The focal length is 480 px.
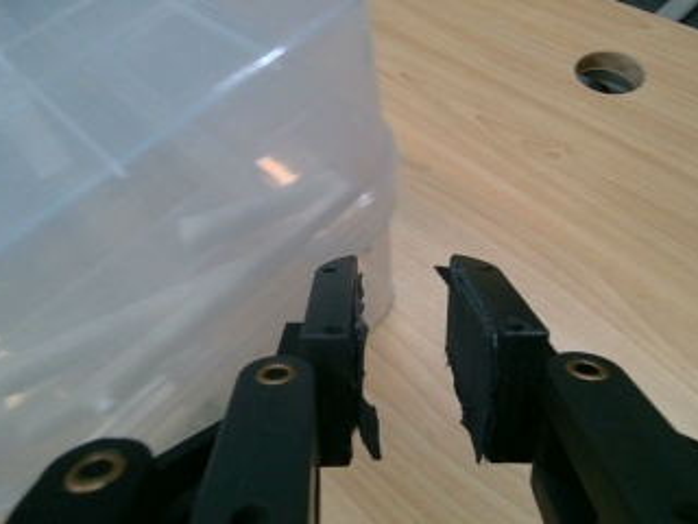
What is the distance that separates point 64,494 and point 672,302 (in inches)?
11.39

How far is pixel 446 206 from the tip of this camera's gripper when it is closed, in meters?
0.204

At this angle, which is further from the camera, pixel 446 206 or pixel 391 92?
pixel 391 92

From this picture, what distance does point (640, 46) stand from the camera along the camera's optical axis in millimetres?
362

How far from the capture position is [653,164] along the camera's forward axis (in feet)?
0.989

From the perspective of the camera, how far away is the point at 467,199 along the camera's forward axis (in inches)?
12.03

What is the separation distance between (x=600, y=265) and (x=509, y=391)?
229 mm

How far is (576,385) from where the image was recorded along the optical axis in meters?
0.067

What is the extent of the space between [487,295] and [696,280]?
241mm

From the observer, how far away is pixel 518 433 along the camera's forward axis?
0.078 meters

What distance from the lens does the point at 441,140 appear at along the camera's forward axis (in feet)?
1.099

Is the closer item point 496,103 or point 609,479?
point 609,479

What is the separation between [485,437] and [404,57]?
367mm

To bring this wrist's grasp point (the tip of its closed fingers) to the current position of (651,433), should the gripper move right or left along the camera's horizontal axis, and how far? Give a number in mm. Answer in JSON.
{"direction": "right", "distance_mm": 24}

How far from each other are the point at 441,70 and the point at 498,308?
337mm

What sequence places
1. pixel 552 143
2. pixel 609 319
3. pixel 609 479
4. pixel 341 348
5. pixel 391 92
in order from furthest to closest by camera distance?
1. pixel 391 92
2. pixel 552 143
3. pixel 609 319
4. pixel 341 348
5. pixel 609 479

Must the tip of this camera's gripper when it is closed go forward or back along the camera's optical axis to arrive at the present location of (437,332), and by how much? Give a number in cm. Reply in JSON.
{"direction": "forward", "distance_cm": 14.9}

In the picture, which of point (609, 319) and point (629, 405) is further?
point (609, 319)

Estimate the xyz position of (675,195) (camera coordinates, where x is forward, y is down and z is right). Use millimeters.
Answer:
(288, -42, 204)

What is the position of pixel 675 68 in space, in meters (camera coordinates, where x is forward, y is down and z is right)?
(0.345, -0.145, 0.245)

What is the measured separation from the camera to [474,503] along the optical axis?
0.709 ft

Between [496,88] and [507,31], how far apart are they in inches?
2.86

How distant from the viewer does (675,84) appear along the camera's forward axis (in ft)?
1.106

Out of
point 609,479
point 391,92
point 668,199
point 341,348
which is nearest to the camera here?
point 609,479

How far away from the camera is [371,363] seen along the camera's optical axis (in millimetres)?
257

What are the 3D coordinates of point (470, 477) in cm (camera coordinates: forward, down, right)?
(22.2, 10.2, 5.8)

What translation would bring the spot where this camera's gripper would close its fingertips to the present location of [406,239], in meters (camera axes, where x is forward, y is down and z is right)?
(0.184, -0.021, 0.024)
